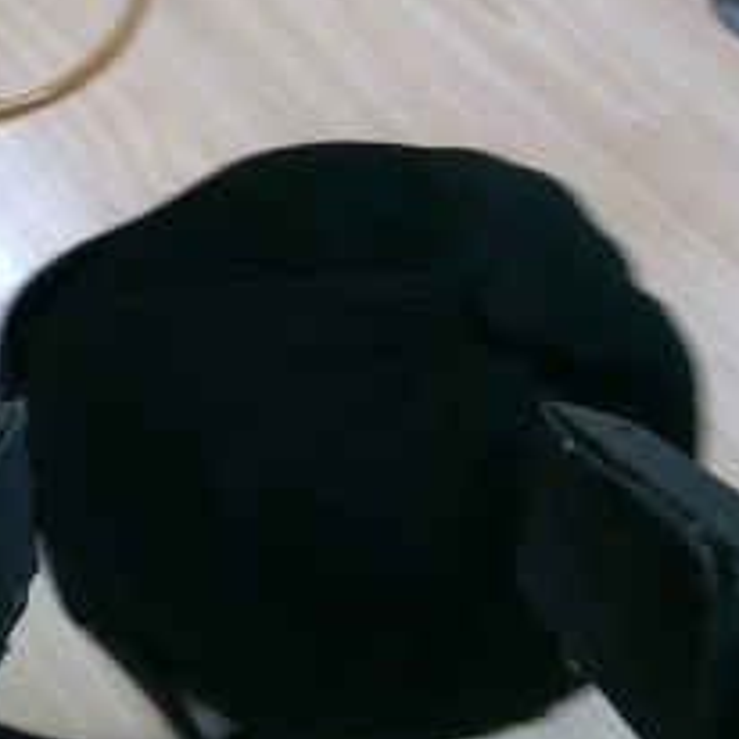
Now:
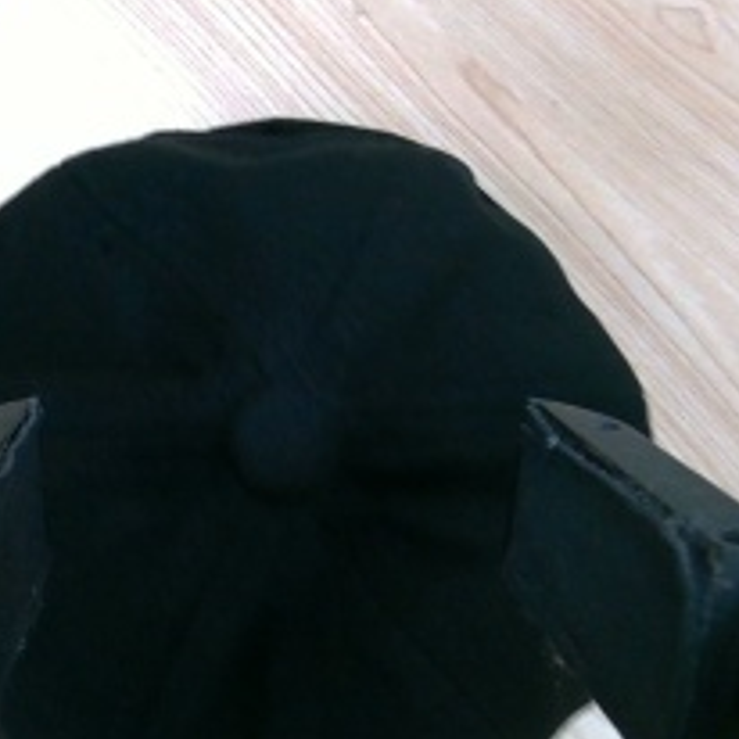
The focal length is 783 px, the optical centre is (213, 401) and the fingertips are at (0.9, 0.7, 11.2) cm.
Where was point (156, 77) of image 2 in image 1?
[255, 135]
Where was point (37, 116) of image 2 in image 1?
[156, 154]
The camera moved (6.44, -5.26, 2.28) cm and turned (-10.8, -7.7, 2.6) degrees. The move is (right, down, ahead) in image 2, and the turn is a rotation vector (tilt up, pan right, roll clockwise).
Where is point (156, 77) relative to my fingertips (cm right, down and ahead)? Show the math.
Same point in image 1: (255, 135)
Lens distortion: small
Corrected for the turn = (255, 135) rotated by (10.8, 7.7, -2.6) degrees = (354, -54)
Parallax in x = 354 - 156 = 198 px
Pixels from centre = 354 - 213 = 141 px
Depth = (focal length * move right - pixels from centre * move ahead) / parallax = (783 * 6.44 - 141 * 2.28) / 198 = (5042.52 - 321.48) / 198 = 4721.04 / 198 = 23.8 cm
Right of the camera = (x - centre x) * depth / focal length = (156 - 213) * 23.8 / 783 = -1.7 cm
Down from the camera = (y - centre y) * depth / focal length = (77 - 401) * 23.8 / 783 = -9.8 cm
From the fingertips = (right, down, depth) - fingertips = (-1.7, -9.8, 23.8) - (0.9, 0.7, 11.2) = (-2.6, -10.5, 12.6) cm
Between the fingers? no
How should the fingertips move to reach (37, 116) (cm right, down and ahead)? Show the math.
Same point in image 1: (156, 154)
Lens distortion: small
Corrected for the turn = (156, 154) rotated by (10.8, 7.7, -2.6) degrees = (246, -20)
Parallax in x = 246 - 37 = 209 px
Pixels from centre = 246 - 213 = 33 px
Depth = (focal length * move right - pixels from centre * move ahead) / parallax = (783 * 6.44 - 33 * 2.28) / 209 = (5042.52 - 75.24) / 209 = 4967.28 / 209 = 23.8 cm
Right of the camera = (x - centre x) * depth / focal length = (37 - 213) * 23.8 / 783 = -5.3 cm
Down from the camera = (y - centre y) * depth / focal length = (116 - 401) * 23.8 / 783 = -8.7 cm
From the fingertips = (right, down, depth) - fingertips = (-5.3, -8.7, 23.8) - (0.9, 0.7, 11.2) = (-6.2, -9.4, 12.6) cm
Between the fingers? no
